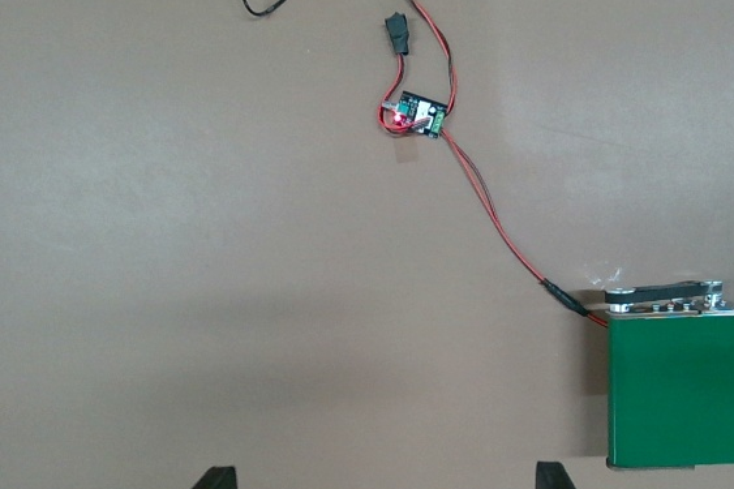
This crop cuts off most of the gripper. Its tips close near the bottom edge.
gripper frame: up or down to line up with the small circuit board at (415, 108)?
up
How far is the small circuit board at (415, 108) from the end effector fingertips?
0.422 m
